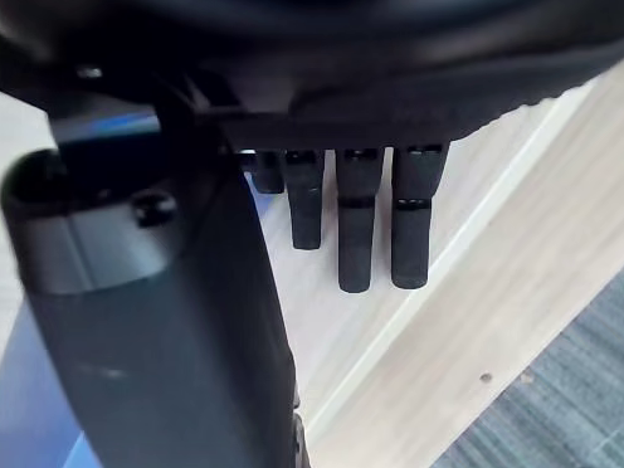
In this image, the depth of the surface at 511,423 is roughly 23.3 in.
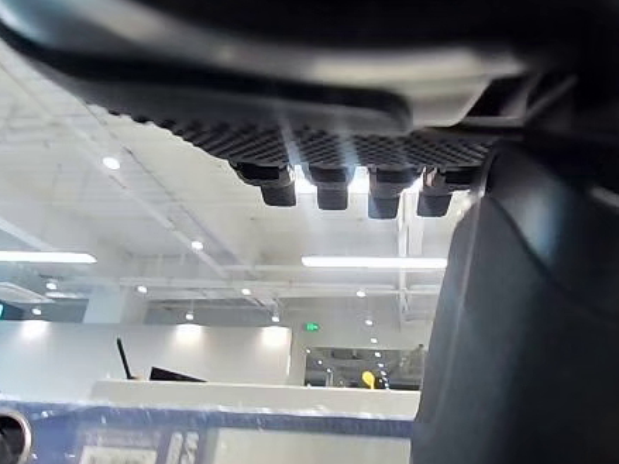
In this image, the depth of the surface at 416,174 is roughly 4.0 in.
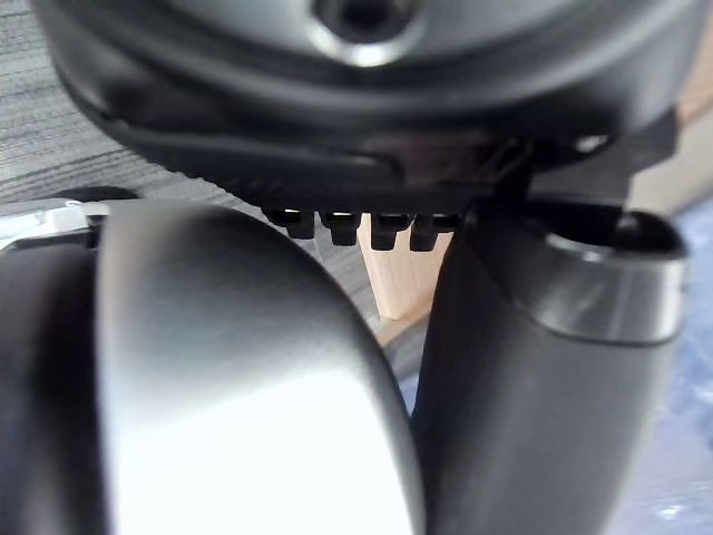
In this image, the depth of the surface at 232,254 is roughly 2.8 in.
